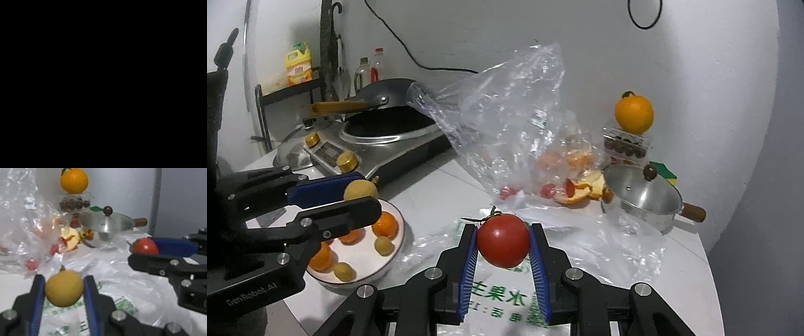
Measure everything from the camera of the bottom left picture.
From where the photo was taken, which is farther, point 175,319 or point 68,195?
point 68,195

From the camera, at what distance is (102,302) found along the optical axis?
0.097 meters

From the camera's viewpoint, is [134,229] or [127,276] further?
[134,229]

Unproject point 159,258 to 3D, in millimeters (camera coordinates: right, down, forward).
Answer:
(49, 6, 152)

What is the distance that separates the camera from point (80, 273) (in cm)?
35.3

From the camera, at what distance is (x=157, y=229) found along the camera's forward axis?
791 millimetres

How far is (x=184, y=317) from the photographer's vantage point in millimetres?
307

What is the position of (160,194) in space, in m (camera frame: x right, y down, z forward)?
(0.251, -0.234, 0.717)

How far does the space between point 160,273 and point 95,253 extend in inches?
8.90

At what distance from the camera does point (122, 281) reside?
0.384 metres

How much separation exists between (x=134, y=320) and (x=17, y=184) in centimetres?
36.9

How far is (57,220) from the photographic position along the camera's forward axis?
1.734ft

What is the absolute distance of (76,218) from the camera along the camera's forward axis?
57.9 centimetres

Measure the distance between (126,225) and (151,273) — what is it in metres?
0.404

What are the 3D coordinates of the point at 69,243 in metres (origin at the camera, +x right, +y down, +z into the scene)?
(-0.091, -0.023, 0.487)

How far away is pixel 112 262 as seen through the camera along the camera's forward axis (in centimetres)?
37.6

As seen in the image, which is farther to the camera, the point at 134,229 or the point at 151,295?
the point at 134,229

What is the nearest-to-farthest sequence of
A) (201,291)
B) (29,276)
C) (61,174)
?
(201,291)
(29,276)
(61,174)

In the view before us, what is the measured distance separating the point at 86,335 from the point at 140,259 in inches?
6.86

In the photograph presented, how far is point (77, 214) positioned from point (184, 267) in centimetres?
51.4

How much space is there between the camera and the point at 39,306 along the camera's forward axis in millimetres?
92

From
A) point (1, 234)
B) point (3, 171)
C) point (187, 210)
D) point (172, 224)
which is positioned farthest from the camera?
point (172, 224)

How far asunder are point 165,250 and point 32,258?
0.299 meters
